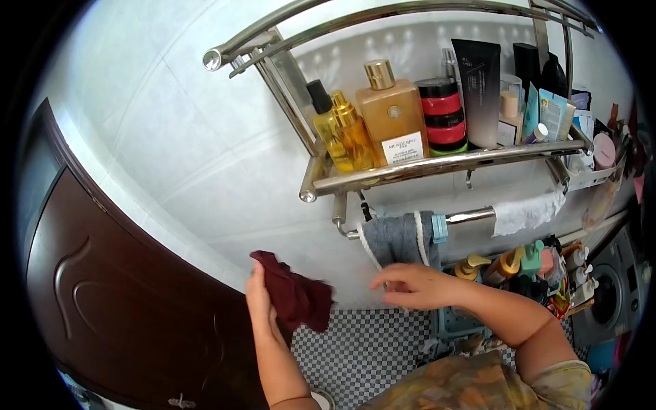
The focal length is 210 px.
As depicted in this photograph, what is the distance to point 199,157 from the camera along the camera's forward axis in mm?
433

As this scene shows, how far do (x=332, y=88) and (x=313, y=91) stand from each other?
0.075 meters

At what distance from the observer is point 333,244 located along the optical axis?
733mm

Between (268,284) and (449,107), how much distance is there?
0.387 m

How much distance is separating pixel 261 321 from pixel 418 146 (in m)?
0.364

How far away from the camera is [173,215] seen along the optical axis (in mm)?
688

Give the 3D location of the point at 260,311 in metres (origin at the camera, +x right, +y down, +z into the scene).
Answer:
(-0.134, 0.168, 0.313)

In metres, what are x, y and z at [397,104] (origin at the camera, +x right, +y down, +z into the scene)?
(0.063, -0.116, 0.198)

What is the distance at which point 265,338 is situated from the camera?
304 millimetres

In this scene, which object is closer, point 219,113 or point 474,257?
point 219,113

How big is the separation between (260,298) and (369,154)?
28.7 cm

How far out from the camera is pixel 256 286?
326 millimetres

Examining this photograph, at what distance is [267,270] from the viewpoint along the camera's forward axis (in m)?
0.349

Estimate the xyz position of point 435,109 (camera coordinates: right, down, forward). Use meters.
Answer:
(0.113, -0.121, 0.206)

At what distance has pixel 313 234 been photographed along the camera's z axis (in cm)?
68.0

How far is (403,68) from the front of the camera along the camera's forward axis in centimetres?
25.6

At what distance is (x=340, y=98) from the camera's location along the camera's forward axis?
0.210m

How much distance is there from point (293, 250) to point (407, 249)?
0.509 m

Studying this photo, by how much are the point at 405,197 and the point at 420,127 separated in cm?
27.3
